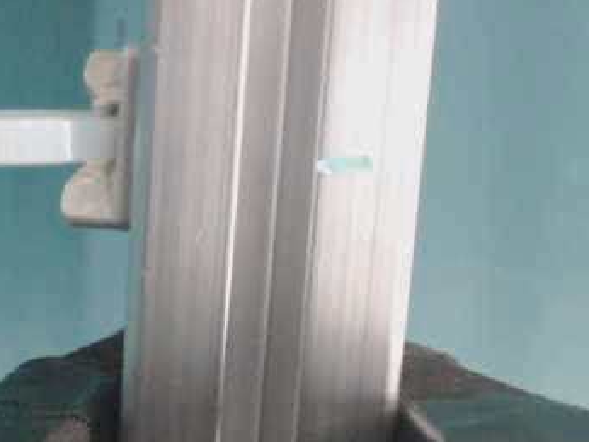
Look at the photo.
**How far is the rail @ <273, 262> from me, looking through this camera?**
around 4.5in

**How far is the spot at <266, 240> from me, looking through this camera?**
around 4.5in

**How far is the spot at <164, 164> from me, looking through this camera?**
around 4.4in

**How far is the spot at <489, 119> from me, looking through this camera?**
around 12.5in

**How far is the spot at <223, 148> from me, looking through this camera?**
around 4.4in

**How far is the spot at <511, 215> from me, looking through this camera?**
around 12.6in

